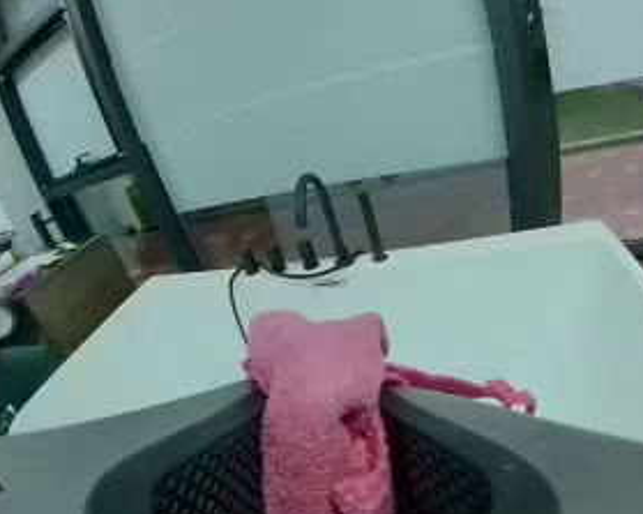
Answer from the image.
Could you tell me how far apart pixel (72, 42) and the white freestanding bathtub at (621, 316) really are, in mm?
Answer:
Close to 2232 mm.
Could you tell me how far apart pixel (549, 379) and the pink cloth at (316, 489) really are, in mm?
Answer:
Close to 996 mm.
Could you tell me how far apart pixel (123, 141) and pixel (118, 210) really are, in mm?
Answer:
Close to 620 mm.
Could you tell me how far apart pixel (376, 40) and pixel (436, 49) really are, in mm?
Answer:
Close to 207 mm.
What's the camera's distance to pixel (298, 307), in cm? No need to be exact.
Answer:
About 102 cm from the camera.
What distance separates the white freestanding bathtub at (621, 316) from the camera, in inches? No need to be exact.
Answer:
Somewhere near 23 in.
